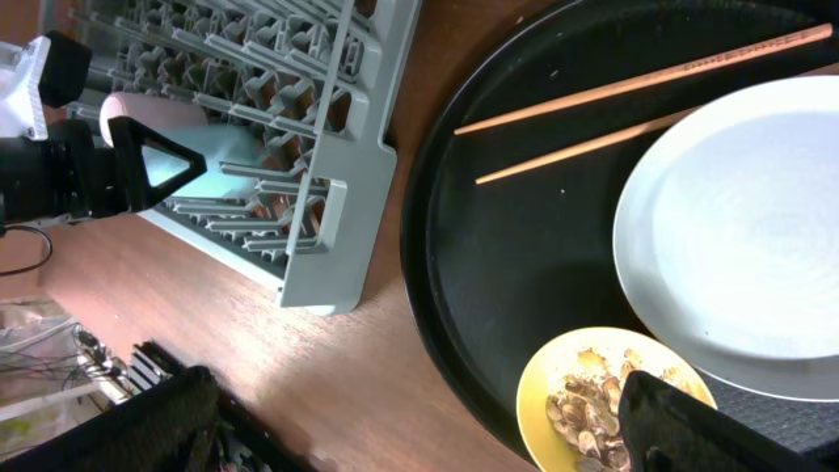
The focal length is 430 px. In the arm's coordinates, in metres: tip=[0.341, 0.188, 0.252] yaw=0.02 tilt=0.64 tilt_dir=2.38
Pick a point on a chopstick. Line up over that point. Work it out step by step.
Chopstick: pixel (817, 33)
Where the gripper would land: (577, 281)
Error right in the picture ≈ 0.136 m
Error up in the picture ≈ 0.156 m
Picture right, in the arm's axes = (cos(yaw), sin(yaw)) = (cos(0.02), sin(0.02)) = (1.000, 0.020)
Picture up, in the arm's axes = (-sin(yaw), cos(yaw)) = (-0.020, 1.000)
Move = error right × picture right + error up × picture up = 0.136 × (1.000, 0.020) + 0.156 × (-0.020, 1.000) = (0.133, 0.159) m
Goal = tip + move = (0.341, 0.188) + (0.133, 0.159) = (0.474, 0.347) m
Length of the move = √(0.133² + 0.159²) = 0.207 m
Lined up already (within 0.02 m)? 0.207 ≥ 0.02, so no
